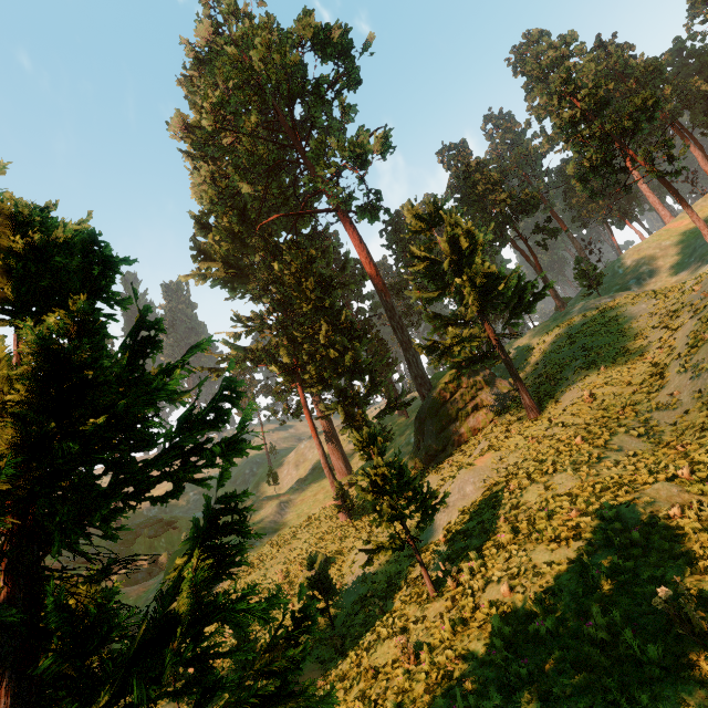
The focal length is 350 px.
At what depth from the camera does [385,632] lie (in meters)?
12.5

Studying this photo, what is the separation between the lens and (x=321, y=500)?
39.0 metres

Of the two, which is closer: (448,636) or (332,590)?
(448,636)

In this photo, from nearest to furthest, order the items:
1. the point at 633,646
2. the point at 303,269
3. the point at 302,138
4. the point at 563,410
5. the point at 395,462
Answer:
1. the point at 633,646
2. the point at 395,462
3. the point at 563,410
4. the point at 303,269
5. the point at 302,138

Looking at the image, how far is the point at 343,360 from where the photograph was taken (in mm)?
28172

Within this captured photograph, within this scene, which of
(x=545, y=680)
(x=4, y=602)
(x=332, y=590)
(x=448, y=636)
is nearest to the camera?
(x=4, y=602)

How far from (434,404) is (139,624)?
2776 cm

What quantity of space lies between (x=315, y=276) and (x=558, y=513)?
25276 millimetres

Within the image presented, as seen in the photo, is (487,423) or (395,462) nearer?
(395,462)

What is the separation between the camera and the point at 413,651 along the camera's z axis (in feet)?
35.0

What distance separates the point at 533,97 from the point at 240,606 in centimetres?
8047

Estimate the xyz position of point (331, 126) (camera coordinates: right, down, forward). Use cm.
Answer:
(-248, -2488, 3875)

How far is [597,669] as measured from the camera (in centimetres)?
581

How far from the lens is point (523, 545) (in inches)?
428

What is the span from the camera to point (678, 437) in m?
13.0

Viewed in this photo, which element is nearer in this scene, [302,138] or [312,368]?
[312,368]

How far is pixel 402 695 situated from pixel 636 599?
6.04 meters

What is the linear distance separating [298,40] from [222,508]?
126 feet

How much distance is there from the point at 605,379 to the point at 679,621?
17.7 metres

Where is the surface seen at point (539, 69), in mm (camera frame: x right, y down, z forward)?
(31275, -48080, 59750)

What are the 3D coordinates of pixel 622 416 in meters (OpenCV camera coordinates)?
(11.94, 2.78, 15.76)

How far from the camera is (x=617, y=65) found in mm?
52219

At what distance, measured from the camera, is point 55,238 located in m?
3.88
